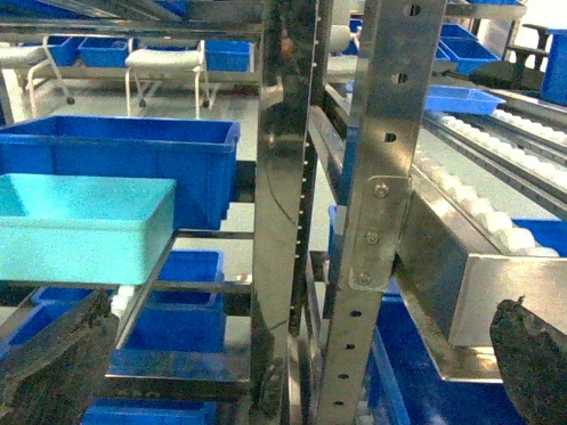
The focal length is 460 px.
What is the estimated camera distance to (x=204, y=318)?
1.04 meters

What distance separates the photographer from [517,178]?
643 mm

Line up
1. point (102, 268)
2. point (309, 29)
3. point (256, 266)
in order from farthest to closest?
point (102, 268) → point (256, 266) → point (309, 29)

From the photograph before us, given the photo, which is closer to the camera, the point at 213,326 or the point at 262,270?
the point at 262,270

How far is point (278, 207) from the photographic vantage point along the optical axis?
1.280ft

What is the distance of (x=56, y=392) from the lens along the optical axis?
0.251ft

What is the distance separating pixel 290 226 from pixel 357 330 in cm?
17.6

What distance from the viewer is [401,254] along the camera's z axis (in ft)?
1.42

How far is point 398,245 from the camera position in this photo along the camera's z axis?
1.434 ft

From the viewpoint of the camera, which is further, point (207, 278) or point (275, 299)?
point (207, 278)

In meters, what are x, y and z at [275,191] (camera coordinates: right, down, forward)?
(-0.007, -0.017, 0.382)

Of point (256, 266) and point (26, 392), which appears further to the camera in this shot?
point (256, 266)

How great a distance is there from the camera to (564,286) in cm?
30.0

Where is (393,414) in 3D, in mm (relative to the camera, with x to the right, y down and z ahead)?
(165, 305, 707)

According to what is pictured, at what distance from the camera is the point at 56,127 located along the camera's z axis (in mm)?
1124

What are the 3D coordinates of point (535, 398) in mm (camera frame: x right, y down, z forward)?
(47, 35, 89)

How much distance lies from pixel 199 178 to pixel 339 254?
1.530ft

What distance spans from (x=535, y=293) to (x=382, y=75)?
0.19m

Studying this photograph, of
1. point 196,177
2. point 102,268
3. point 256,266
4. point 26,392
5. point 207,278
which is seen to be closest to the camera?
point 26,392

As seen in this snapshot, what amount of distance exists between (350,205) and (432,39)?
0.15m

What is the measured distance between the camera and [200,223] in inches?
34.81

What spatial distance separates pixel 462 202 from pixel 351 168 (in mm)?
135

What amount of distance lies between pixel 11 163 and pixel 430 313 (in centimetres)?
80.3
